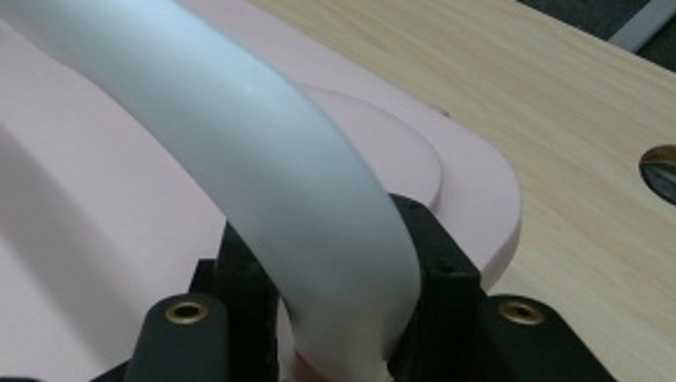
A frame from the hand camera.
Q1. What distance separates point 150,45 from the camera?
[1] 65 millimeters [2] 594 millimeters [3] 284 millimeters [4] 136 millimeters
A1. 1

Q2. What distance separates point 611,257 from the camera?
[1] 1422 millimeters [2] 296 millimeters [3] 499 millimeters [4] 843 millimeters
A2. 2

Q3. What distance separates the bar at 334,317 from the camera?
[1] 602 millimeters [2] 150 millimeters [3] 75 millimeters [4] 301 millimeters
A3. 3

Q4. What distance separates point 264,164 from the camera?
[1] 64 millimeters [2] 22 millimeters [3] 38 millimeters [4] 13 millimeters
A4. 1

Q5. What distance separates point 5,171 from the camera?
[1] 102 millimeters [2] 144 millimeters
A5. 2

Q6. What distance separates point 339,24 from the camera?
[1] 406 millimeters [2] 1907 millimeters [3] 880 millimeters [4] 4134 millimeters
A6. 1

